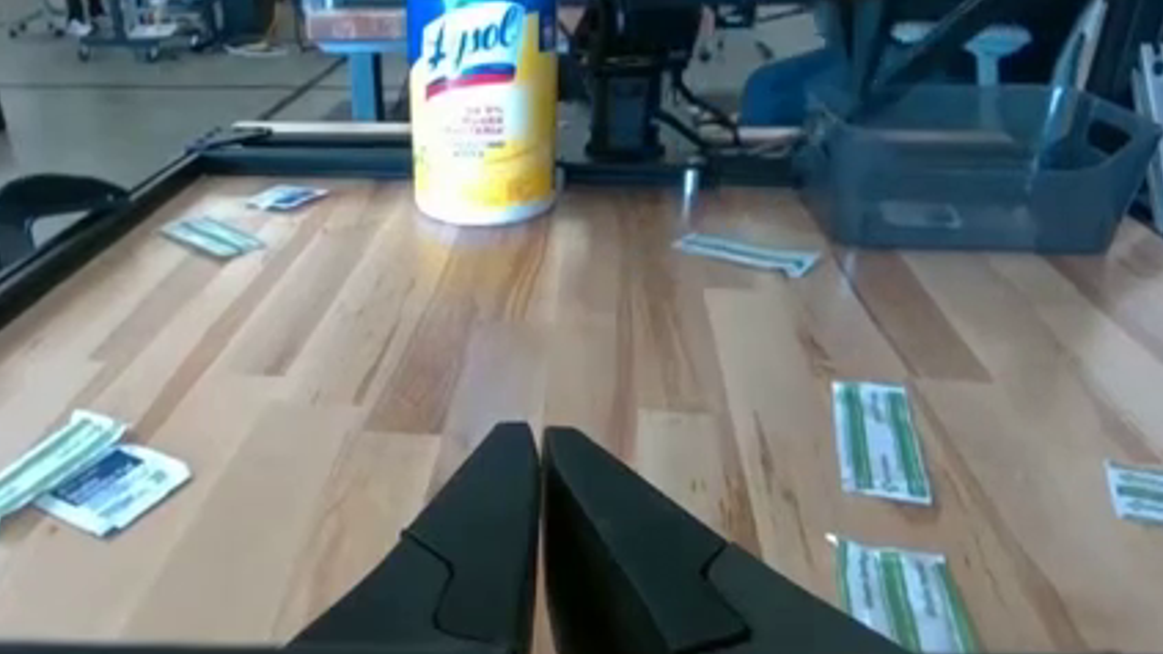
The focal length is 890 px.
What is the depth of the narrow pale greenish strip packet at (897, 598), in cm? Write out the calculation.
Actual span ≈ 4.1 cm
Endpoints: (840, 589), (965, 609)
Apparent span = √((965 - 840)² + (609 - 589)²) = 127 px
Distance = focal length · actual span / apparent span = 890 · 4.1 / 127 = 28.7 cm
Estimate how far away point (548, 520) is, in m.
0.09
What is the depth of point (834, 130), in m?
0.58
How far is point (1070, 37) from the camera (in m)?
0.67
